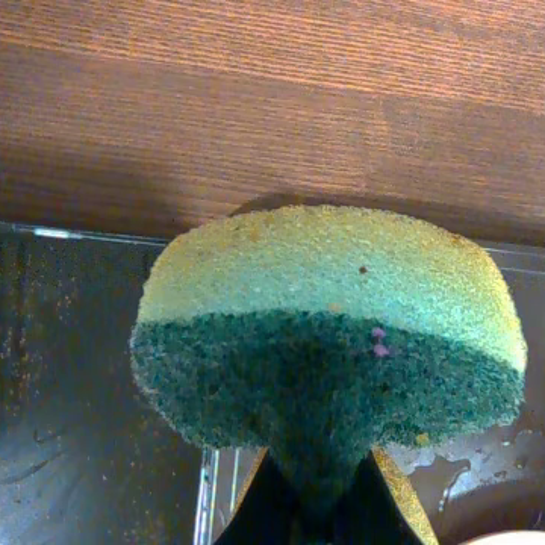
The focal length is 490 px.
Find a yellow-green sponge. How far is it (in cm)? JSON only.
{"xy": [330, 333], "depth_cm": 6.7}
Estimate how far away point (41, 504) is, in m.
0.28
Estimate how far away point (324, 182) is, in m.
0.27
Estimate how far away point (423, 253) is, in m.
0.07
